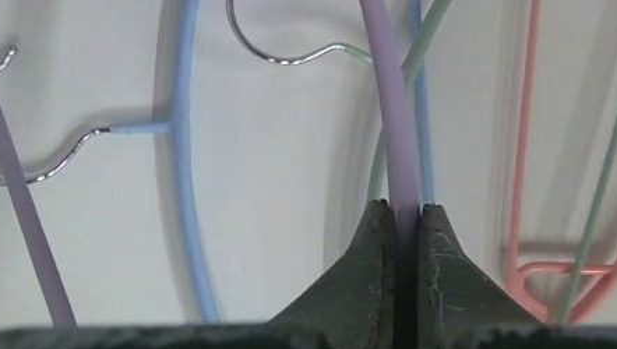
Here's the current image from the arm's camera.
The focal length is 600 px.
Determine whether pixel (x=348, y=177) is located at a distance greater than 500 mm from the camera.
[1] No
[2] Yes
[1] No
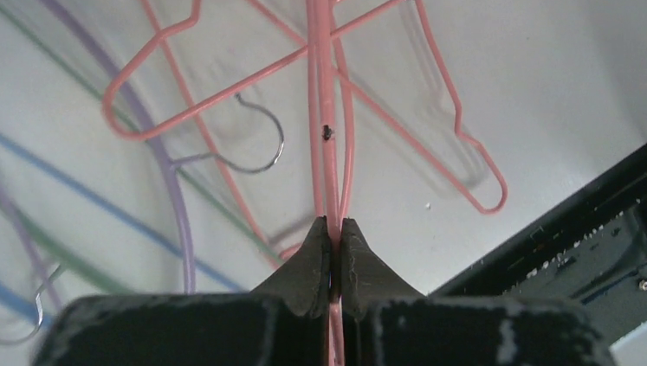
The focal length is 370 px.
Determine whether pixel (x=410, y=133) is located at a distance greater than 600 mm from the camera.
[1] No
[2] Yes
[1] No
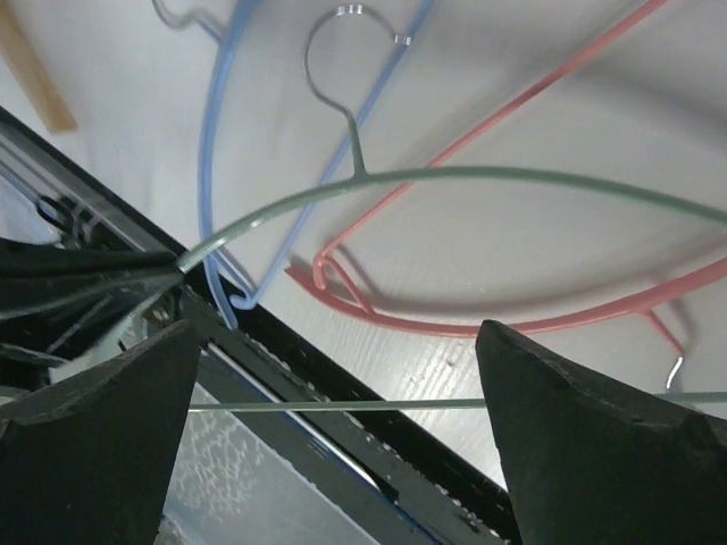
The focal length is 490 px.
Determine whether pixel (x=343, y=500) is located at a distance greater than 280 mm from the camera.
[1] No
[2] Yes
[2] Yes
